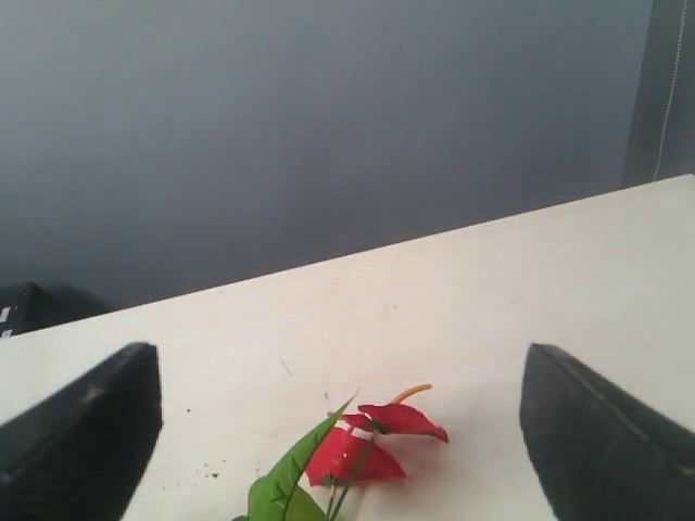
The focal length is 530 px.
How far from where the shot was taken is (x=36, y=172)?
86.8 centimetres

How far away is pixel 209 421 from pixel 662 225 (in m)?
0.513

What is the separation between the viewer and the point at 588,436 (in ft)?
0.306

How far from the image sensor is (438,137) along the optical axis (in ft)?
2.906

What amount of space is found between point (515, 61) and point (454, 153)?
0.174 meters

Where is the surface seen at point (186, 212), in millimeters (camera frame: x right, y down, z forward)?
(-283, -47, 948)

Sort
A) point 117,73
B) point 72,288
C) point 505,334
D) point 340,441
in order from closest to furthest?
point 340,441 → point 505,334 → point 117,73 → point 72,288

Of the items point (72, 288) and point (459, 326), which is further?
point (72, 288)

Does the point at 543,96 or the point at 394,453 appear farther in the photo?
the point at 543,96

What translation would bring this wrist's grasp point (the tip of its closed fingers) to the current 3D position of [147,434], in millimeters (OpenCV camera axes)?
(-40, 9, -9)

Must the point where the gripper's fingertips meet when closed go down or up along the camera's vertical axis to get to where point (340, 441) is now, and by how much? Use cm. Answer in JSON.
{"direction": "down", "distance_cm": 13.4}

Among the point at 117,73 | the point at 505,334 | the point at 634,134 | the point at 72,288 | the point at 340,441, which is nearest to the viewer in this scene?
the point at 340,441

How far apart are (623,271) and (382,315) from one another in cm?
24.8

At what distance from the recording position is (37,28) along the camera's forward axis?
0.714 m

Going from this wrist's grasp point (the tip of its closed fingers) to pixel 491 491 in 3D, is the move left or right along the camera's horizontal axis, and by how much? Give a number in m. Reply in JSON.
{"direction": "right", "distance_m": 0.116}

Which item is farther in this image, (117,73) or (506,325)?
(117,73)

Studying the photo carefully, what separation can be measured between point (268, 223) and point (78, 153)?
326 millimetres

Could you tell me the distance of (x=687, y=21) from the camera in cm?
73.7

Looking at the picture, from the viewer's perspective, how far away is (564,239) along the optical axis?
0.591 m

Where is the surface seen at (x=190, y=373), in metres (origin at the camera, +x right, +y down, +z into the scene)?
(-0.169, 0.147, 0.584)

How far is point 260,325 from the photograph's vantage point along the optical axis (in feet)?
1.998

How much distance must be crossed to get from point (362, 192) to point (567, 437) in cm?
86.0

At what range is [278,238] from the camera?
3.315ft

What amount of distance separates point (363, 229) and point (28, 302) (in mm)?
658

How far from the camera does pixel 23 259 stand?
3.307ft

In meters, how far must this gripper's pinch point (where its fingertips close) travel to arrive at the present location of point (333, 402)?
0.418

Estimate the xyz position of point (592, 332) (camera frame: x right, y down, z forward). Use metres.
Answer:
(0.231, 0.088, 0.505)
